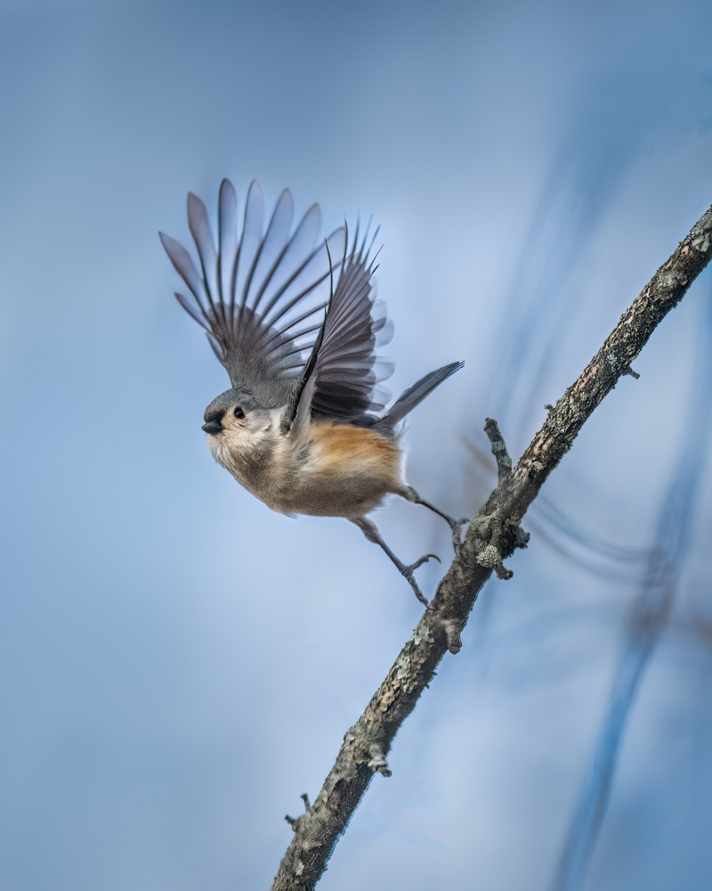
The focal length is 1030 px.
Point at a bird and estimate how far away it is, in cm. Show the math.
Pixel: (302, 361)
Endpoints: (227, 179), (426, 603)
Apparent span = sqrt((426 - 227)^2 + (603 - 179)^2) = 468 px
Actual span ≈ 19.0 cm
Depth = focal length * actual span / apparent span = 1030 * 19.0 / 468 = 41.8 cm
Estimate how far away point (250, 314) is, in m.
0.437
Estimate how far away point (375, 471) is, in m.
0.408
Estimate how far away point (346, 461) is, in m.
0.402
